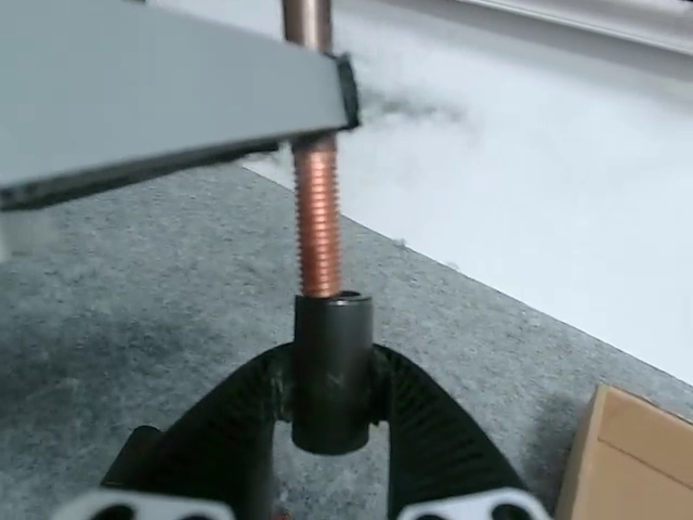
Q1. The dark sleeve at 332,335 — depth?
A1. ~112 millimeters

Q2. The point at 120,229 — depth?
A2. ~429 millimeters

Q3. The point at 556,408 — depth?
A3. ~347 millimeters

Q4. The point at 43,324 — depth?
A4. ~305 millimeters

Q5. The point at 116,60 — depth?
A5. ~66 millimeters

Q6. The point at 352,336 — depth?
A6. ~113 millimeters

